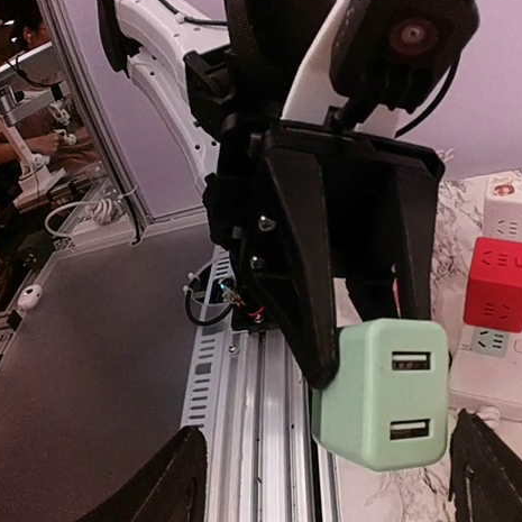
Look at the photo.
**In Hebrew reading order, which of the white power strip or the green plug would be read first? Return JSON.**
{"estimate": "the white power strip"}

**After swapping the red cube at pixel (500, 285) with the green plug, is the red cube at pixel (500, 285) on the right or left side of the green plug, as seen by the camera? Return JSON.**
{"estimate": "left"}

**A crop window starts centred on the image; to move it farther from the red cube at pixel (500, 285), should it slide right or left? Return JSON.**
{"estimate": "left"}

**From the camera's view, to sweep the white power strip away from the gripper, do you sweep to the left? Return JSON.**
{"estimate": "no"}

